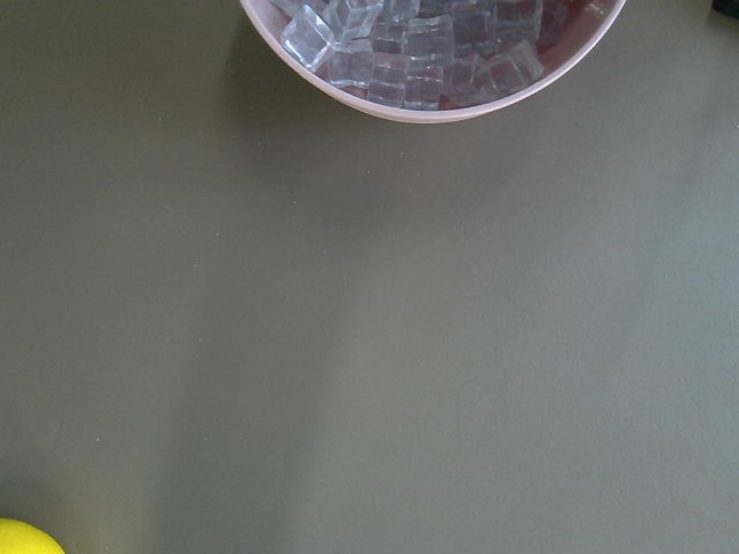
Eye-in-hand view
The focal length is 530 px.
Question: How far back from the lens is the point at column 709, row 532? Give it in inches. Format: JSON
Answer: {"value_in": 13.4}

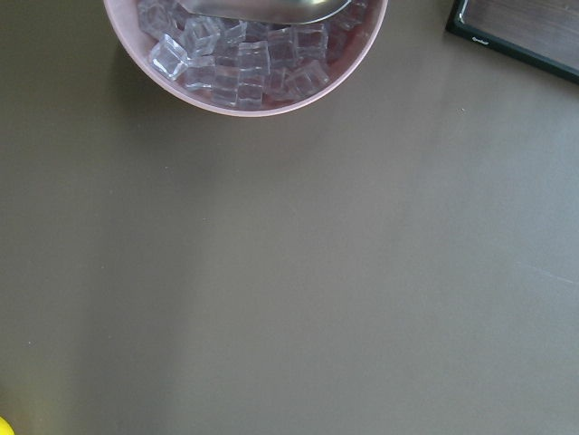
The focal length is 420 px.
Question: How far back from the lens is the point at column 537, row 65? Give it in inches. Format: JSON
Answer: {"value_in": 15.9}

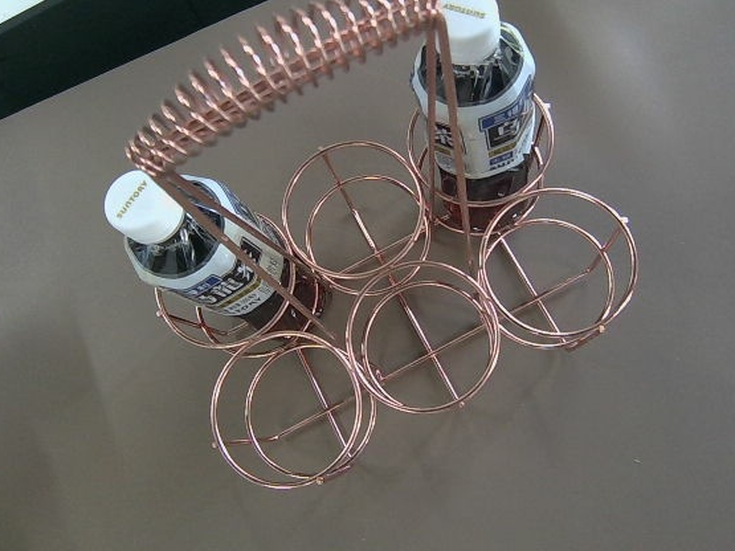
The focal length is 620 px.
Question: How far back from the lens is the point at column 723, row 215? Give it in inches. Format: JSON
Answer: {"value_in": 17.6}

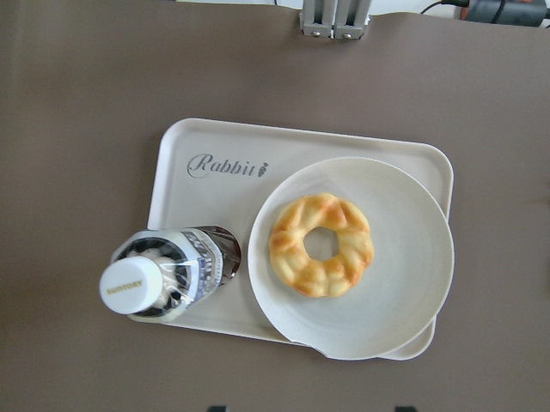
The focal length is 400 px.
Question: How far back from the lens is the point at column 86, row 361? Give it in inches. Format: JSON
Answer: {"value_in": 16.9}

